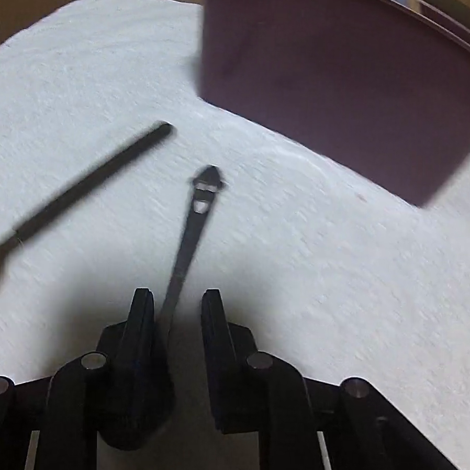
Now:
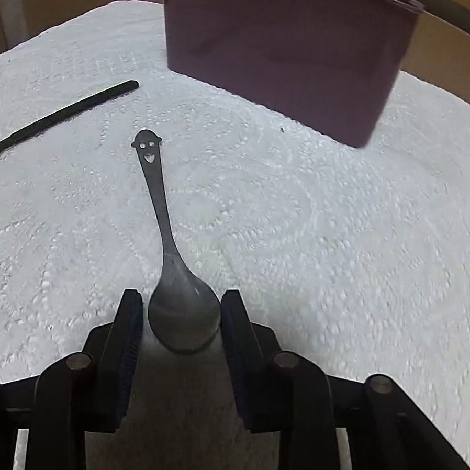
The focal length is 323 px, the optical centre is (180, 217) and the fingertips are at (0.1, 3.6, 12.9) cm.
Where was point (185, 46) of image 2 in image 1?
[226, 74]
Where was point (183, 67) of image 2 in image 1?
[223, 99]
